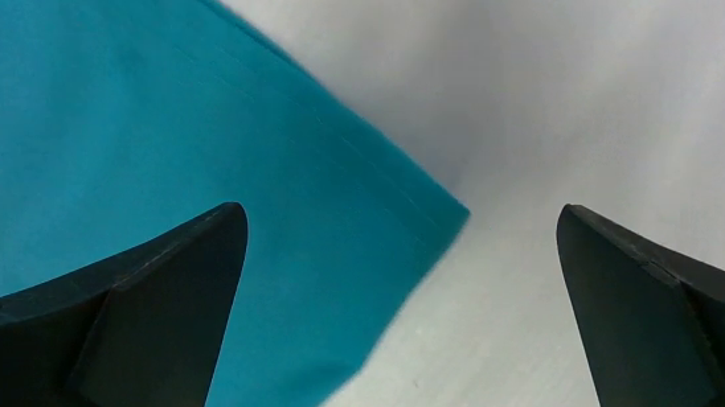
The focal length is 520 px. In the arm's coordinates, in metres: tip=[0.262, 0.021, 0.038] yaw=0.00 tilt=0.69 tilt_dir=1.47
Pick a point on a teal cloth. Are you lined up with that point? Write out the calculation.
Teal cloth: at (142, 109)
Going straight down, the gripper lands at: (384, 176)
Offset right in the image ≈ -0.080 m
Offset up in the image ≈ 0.025 m
Image right, in the arm's axes = (cos(yaw), sin(yaw)) = (cos(0.00), sin(0.00)) = (1.000, 0.000)
Image up, in the arm's axes = (-sin(yaw), cos(yaw)) = (0.000, 1.000)
Move = offset right * image right + offset up * image up = -0.080 * (1.000, 0.000) + 0.025 * (0.000, 1.000) = (-0.080, 0.025) m
New position = tip + move = (0.262, 0.021) + (-0.080, 0.025) = (0.182, 0.046) m
Length of the move = sqrt((-0.080)^2 + 0.025^2) = 0.084 m
Lined up (within 0.02 m)? 0.084 >= 0.02, so no
